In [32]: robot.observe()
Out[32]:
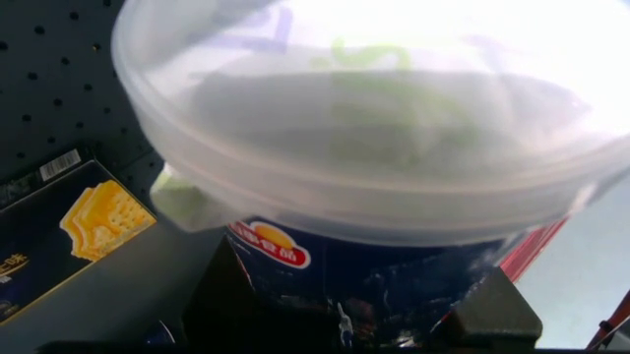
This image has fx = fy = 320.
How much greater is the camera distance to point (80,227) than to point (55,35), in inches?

2.0 inches

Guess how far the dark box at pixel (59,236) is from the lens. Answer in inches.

10.8 inches

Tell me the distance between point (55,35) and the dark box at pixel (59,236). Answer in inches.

6.4 inches

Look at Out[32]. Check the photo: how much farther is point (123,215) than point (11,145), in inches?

2.2 inches

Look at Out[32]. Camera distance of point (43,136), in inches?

10.1 inches

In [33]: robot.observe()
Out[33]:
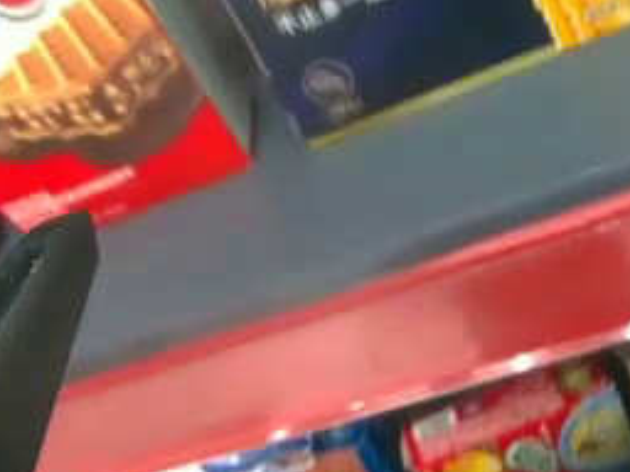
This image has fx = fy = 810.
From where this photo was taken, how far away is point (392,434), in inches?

24.1 inches

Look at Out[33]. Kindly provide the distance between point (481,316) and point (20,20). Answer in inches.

6.5 inches

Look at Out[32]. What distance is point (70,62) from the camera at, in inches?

9.6 inches

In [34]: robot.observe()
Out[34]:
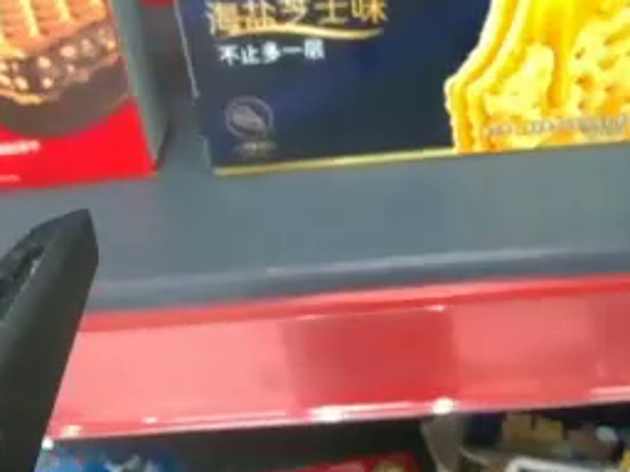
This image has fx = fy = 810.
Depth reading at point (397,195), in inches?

11.2 inches

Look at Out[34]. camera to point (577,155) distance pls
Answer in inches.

11.5 inches

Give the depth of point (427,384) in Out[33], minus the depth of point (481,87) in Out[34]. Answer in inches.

-1.7 inches

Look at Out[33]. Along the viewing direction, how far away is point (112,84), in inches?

10.6 inches

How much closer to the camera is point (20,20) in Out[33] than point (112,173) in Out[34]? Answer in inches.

2.2 inches

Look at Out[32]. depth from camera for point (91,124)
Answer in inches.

10.9 inches

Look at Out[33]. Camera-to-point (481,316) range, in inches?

9.1 inches

